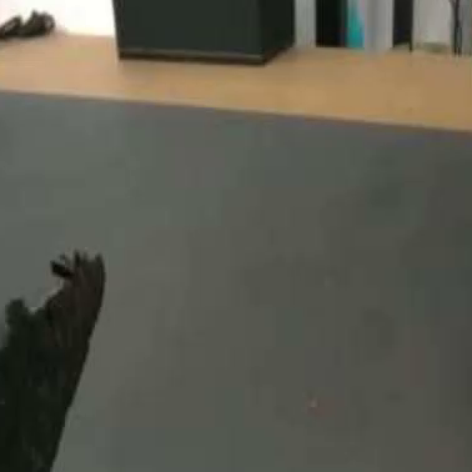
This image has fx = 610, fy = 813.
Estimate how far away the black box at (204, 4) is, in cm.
76.9
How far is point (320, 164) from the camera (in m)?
0.48
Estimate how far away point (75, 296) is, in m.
0.11
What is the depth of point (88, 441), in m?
0.25
